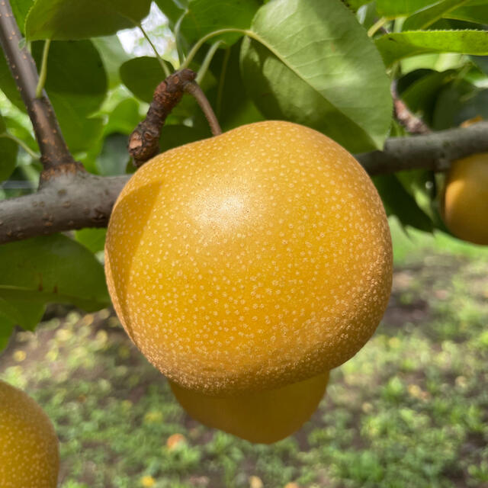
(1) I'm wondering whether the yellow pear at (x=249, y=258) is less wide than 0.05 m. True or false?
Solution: false
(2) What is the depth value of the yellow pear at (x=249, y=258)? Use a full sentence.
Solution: The camera is separated from the yellow pear at (x=249, y=258) by 0.235 m.
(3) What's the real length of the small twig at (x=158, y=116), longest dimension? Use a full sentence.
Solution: The physical length of the small twig at (x=158, y=116) comes to roughly 0.038 m.
